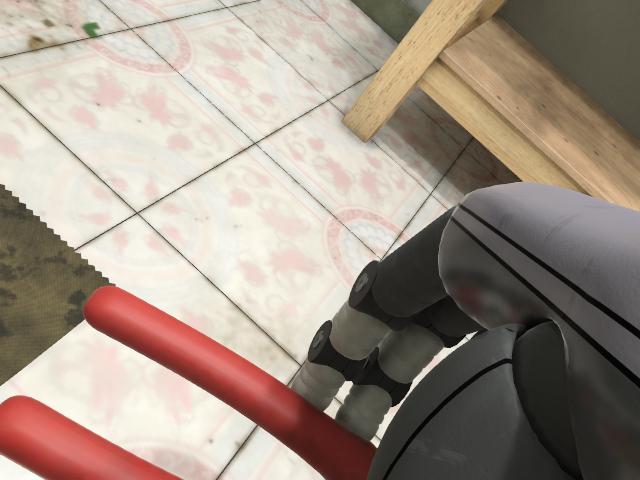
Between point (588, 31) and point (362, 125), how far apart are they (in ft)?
2.314

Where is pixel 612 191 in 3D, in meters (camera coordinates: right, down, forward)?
(0.559, -0.093, 1.088)

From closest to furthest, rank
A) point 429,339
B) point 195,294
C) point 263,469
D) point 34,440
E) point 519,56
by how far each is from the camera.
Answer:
point 34,440 → point 429,339 → point 263,469 → point 195,294 → point 519,56

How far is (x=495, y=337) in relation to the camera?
0.079 metres

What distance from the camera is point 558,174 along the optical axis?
3.520 feet

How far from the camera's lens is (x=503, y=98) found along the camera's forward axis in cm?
107.5

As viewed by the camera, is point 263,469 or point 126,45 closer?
point 263,469

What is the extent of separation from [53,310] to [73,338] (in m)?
0.038

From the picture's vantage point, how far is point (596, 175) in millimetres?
1094

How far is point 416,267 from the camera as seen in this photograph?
5.54 inches

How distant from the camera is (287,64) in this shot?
1.227 meters

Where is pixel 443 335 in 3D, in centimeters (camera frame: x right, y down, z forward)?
(3.8, 2.9, 17.3)

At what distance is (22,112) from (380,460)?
2.666 feet

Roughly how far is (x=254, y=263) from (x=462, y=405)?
75.3cm

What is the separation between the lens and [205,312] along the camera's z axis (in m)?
0.723

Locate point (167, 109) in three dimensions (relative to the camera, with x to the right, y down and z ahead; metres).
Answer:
(-0.247, -0.212, 0.923)

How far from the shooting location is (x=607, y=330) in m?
0.063

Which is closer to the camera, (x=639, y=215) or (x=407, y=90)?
(x=639, y=215)

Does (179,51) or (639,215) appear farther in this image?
(179,51)

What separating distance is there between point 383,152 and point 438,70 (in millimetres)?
211

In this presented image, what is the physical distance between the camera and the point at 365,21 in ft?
5.324

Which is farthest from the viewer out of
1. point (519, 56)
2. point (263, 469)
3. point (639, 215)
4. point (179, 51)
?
point (519, 56)

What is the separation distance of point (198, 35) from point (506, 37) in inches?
28.89
